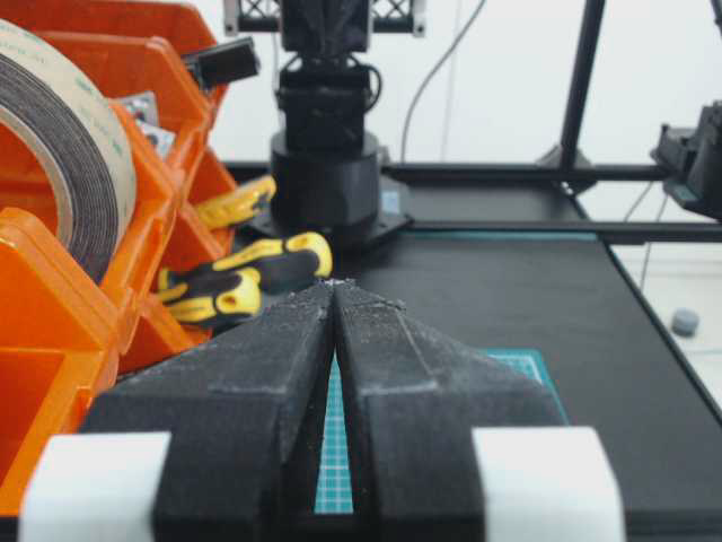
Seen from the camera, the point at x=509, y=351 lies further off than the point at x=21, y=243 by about 0.407m.
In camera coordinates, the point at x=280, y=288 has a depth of 0.390m.
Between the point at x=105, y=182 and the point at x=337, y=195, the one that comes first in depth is the point at x=105, y=182.
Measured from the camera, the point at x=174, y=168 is 0.330m away.
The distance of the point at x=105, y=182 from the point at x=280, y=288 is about 0.160m.
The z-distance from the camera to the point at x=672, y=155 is 0.882m.
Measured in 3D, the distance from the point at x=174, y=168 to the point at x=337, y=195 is 0.405m.
